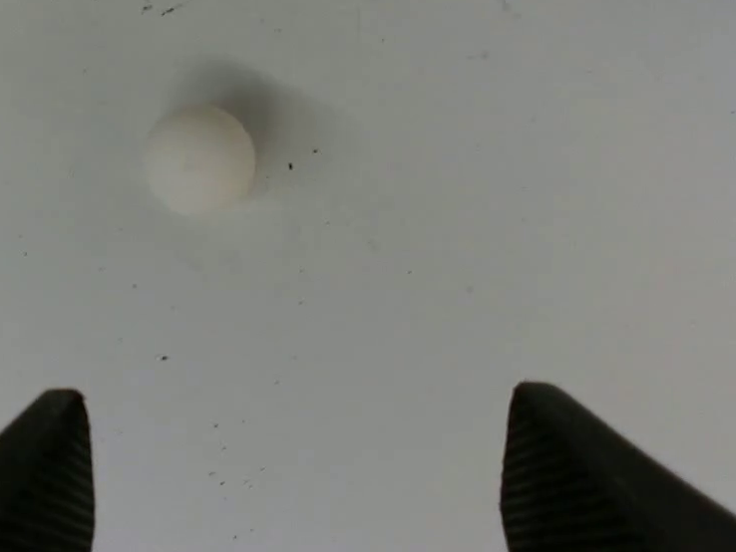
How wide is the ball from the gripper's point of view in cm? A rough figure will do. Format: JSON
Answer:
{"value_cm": 4}
